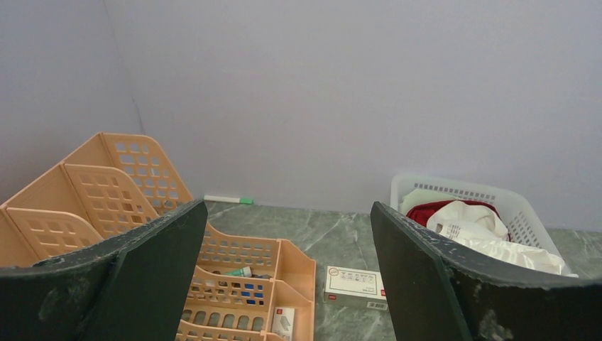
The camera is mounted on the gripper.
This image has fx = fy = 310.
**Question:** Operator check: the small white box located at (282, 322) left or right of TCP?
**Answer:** left

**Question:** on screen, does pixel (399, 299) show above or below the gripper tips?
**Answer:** below

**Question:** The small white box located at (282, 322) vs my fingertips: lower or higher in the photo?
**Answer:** lower

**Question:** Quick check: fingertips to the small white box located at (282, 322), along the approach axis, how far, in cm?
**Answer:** 3.0 centimetres

